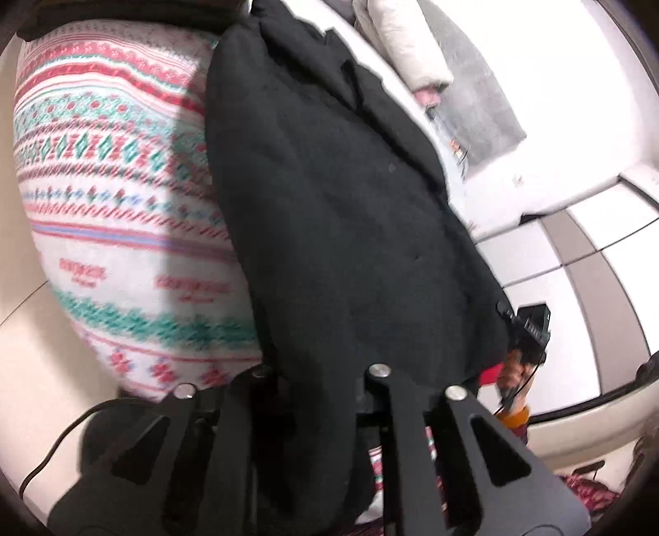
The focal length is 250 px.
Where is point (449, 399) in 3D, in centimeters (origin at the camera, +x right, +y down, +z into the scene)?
(4.0, 4.3, 6.5)

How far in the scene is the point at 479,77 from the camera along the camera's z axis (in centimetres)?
113.0

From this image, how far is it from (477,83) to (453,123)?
1.279ft

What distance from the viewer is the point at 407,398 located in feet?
0.22

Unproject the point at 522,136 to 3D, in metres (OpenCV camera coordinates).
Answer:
(1.427, -0.911, 1.206)

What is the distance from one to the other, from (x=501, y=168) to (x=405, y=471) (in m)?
2.06

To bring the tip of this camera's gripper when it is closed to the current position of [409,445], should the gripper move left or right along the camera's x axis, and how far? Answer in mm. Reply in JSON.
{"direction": "right", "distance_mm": 22}

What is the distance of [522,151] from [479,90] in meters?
0.55

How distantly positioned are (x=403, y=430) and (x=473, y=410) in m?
0.03

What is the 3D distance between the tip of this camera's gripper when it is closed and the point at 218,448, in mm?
88

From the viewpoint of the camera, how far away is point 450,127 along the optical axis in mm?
1422

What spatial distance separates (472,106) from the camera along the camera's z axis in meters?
1.26

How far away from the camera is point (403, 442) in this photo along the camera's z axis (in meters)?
0.05

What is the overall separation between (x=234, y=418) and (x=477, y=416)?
0.236 feet

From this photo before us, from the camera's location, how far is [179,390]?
65 mm

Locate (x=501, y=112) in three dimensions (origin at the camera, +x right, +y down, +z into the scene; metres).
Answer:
(1.244, -1.050, 1.192)

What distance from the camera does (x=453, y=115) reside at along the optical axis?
1362 millimetres

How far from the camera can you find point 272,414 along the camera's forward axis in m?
0.07

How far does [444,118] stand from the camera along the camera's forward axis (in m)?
1.40
